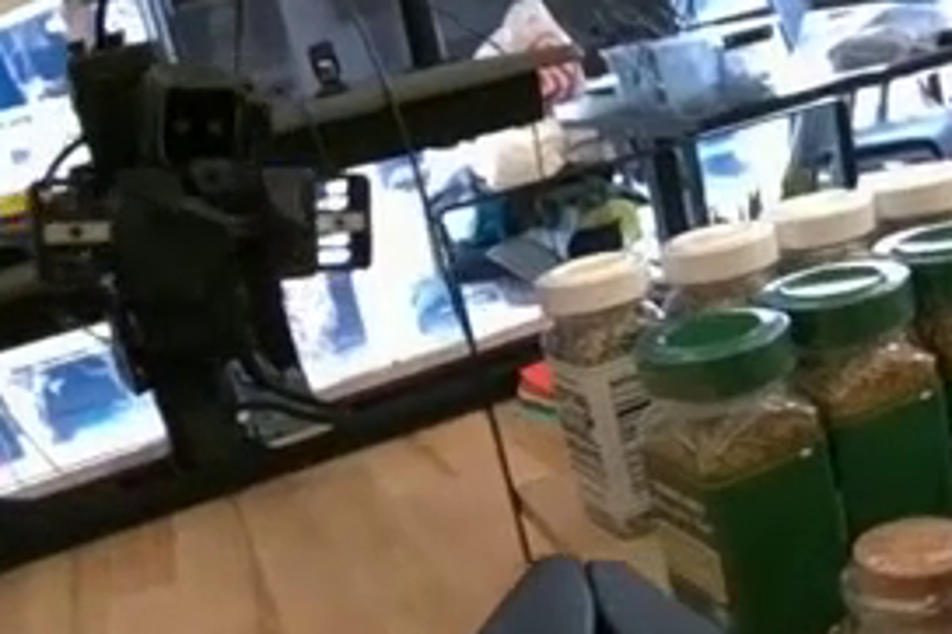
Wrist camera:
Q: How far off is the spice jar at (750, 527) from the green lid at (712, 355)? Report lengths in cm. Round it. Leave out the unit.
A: 5
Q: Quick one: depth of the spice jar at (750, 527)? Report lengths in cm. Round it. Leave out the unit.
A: 32
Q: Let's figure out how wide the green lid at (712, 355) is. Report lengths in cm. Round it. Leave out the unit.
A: 4
